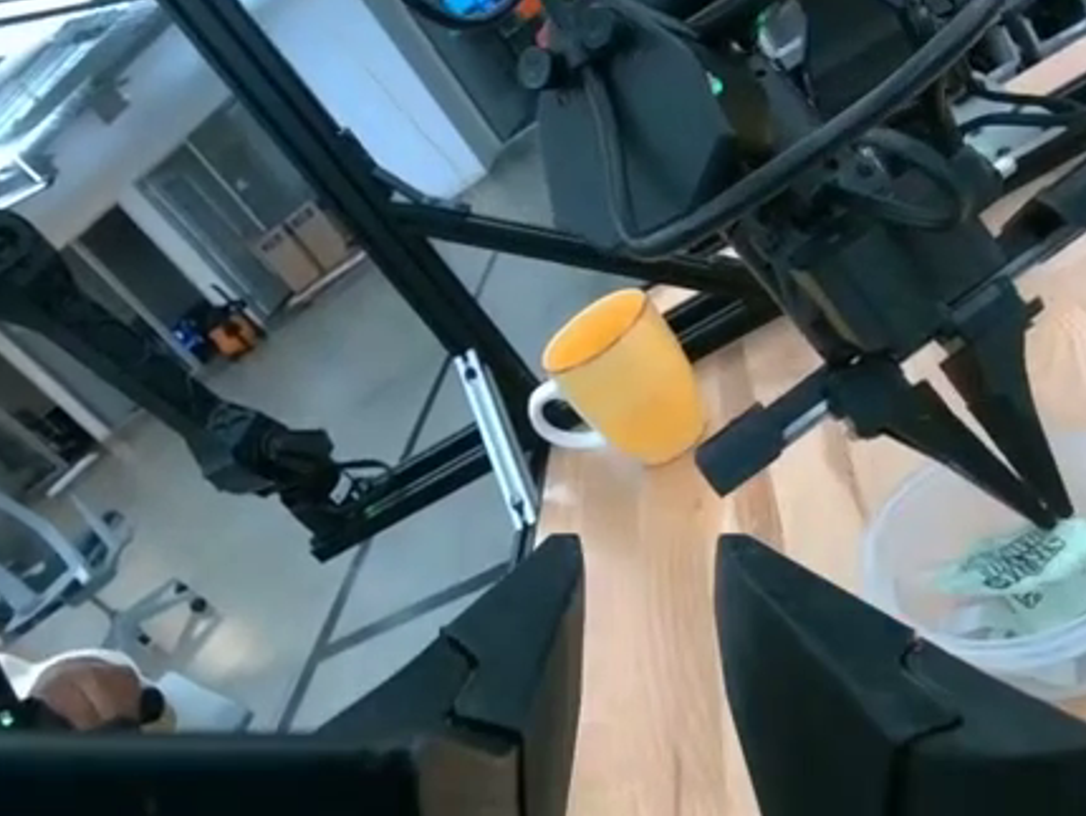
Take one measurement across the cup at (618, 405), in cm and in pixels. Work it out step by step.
Real span ≈ 11.4 cm
Opposite edges: (571, 321), (651, 464)
Apparent span = √((651 - 571)² + (464 - 321)²) = 164 px
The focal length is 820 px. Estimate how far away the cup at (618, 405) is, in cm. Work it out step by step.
Distance = focal length · real span / apparent span = 820 · 11.4 / 164 = 57.0 cm
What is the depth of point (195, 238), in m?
5.139
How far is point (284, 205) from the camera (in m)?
5.109
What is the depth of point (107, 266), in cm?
512.8
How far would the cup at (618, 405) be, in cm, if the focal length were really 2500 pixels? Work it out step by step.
Distance = focal length · real span / apparent span = 2500 · 11.4 / 164 = 173.8 cm
